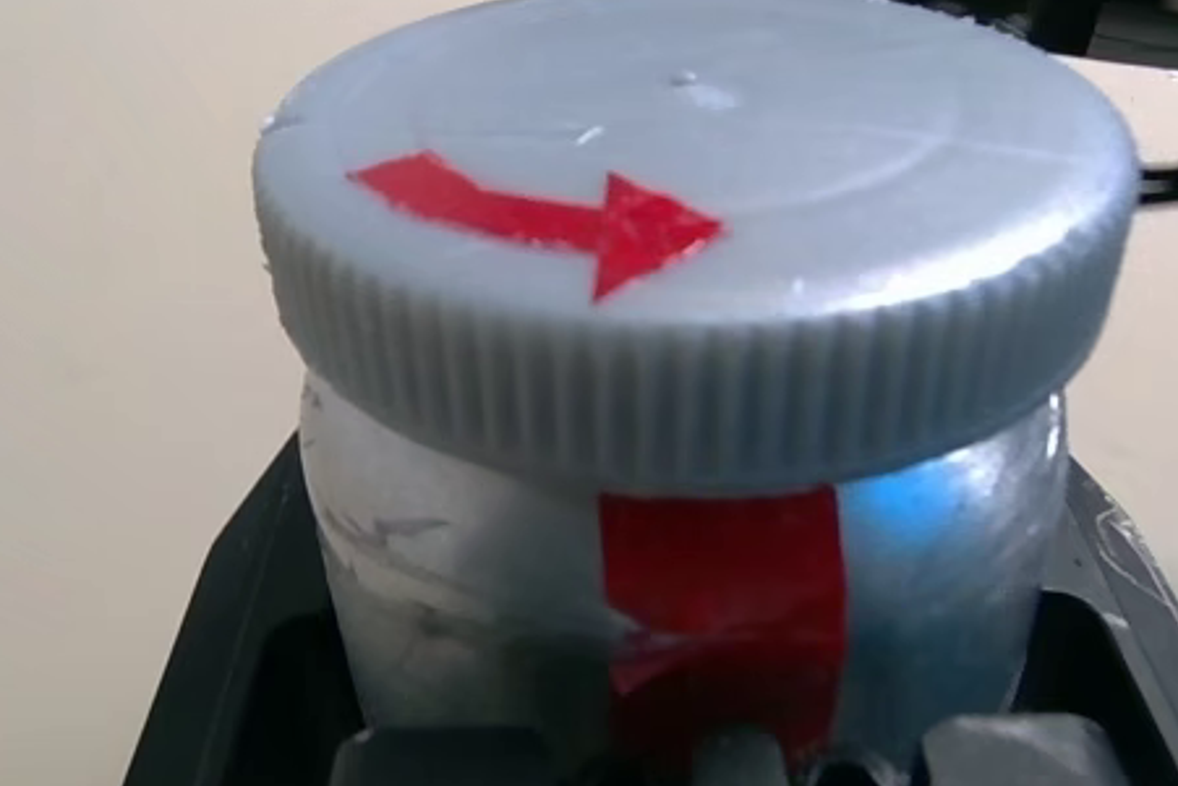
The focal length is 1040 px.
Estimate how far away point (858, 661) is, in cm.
6.8
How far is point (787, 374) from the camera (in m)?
0.06
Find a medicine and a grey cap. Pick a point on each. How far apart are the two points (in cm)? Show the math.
Medicine: at (690, 296), depth ~ 5.6 cm
Grey cap: at (662, 238), depth ~ 6.0 cm
Offset in the image plane ~ 0.4 cm
Depth offset = 6.0 - 5.6 = 0.4 cm
Total distance = sqrt(offset in the image plane**2 + depth offset**2) = sqrt(0.4**2 + 0.4**2) = 0.6 cm
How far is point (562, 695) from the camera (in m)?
0.07
